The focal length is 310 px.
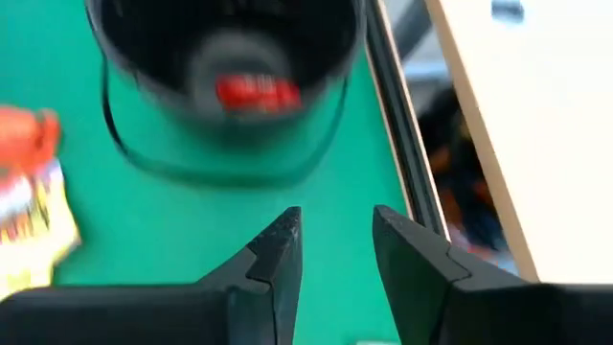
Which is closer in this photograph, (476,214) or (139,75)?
(139,75)

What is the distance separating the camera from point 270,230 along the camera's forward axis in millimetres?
84

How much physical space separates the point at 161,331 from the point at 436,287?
2.04 inches

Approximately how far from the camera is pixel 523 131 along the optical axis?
36.0 centimetres

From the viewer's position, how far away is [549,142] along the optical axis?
0.36m

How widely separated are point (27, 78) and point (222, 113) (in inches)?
9.65

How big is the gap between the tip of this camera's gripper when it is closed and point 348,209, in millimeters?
213

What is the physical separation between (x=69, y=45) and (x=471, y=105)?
437 millimetres

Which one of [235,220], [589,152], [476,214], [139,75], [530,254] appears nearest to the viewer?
[139,75]

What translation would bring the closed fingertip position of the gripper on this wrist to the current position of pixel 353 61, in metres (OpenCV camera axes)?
(0.022, -0.092, 0.101)

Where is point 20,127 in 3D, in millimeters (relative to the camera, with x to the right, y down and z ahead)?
(-240, -36, 260)

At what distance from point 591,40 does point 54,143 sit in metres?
0.65

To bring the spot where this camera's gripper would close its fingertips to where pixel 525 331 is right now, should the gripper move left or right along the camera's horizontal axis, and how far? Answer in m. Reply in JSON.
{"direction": "right", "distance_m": 0.019}

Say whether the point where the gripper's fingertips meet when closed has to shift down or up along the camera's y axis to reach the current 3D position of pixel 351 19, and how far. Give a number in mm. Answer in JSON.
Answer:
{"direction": "up", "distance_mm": 134}

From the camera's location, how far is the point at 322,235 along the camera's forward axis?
307 millimetres

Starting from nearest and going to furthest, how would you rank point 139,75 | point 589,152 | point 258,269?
point 258,269, point 139,75, point 589,152

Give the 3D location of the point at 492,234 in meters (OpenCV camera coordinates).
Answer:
(0.477, 0.161, 0.788)

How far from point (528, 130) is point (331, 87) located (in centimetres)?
29.3

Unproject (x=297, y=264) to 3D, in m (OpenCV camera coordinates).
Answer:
(-0.002, 0.027, 0.091)

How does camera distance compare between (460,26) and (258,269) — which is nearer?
(258,269)

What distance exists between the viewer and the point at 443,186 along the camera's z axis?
0.82m

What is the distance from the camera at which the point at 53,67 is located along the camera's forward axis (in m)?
0.30

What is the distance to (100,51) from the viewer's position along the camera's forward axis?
309 millimetres

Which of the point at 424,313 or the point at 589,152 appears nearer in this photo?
the point at 424,313

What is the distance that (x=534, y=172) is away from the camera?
1.144 feet

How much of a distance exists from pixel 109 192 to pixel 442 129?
0.87m

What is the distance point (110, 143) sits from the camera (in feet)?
0.95
